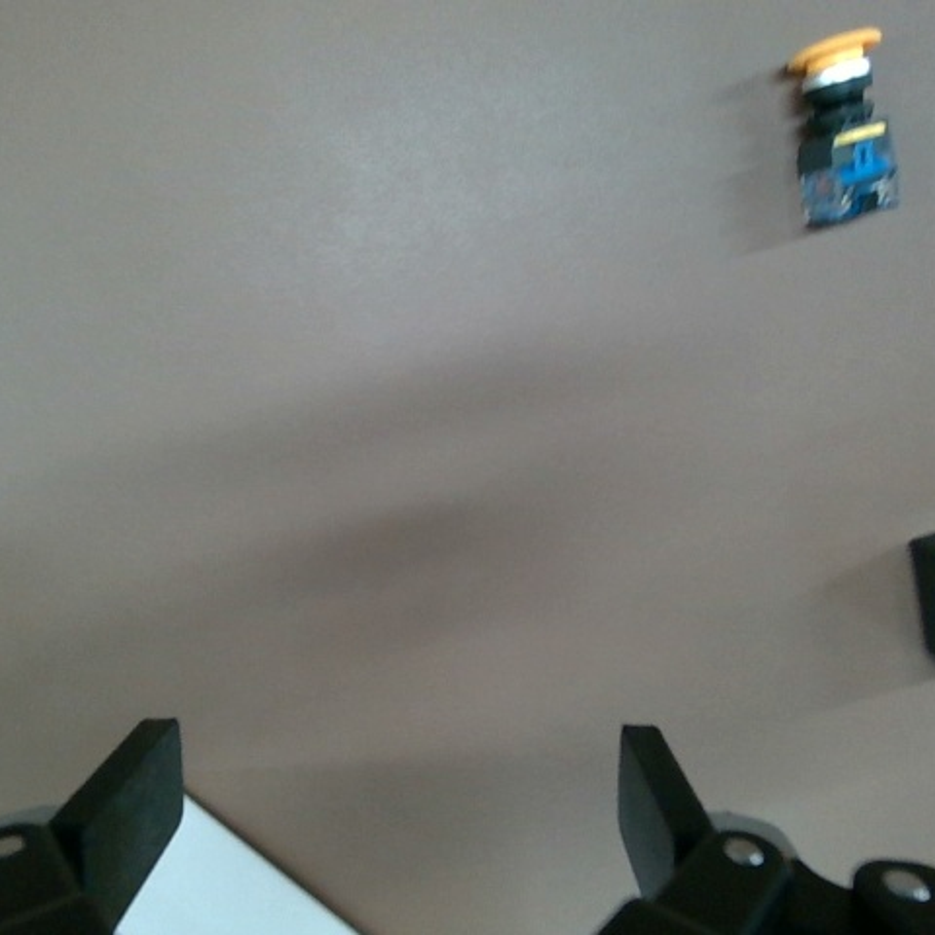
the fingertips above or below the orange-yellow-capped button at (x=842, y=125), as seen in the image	below
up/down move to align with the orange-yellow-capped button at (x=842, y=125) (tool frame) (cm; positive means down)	-19.7
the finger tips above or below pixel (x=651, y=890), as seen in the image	above
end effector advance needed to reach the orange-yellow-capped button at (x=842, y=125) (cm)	20.5
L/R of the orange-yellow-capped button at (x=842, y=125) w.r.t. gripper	right
